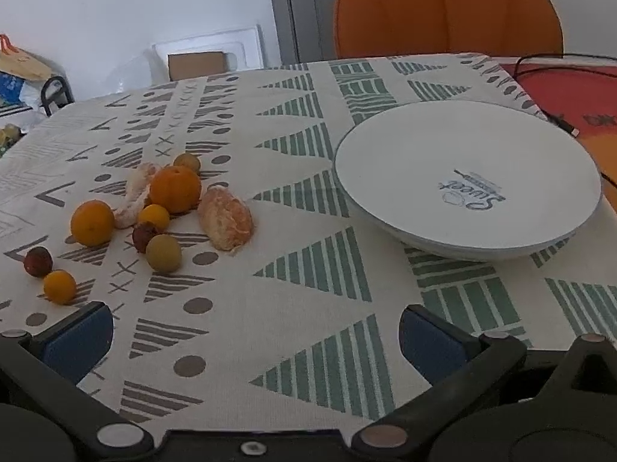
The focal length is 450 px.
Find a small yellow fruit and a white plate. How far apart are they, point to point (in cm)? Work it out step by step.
Small yellow fruit: pixel (162, 251), depth ≈ 31.5 cm
White plate: pixel (469, 180), depth ≈ 33.9 cm
Offset in the image plane ≈ 24.7 cm
Depth offset = 33.9 - 31.5 = 2.4 cm
Straight-line distance = √(offset in the image plane² + depth offset²) = √(24.7² + 2.4²) = 24.8 cm
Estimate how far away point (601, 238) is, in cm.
25.5
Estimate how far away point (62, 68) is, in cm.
193.1
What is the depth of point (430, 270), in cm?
27.7
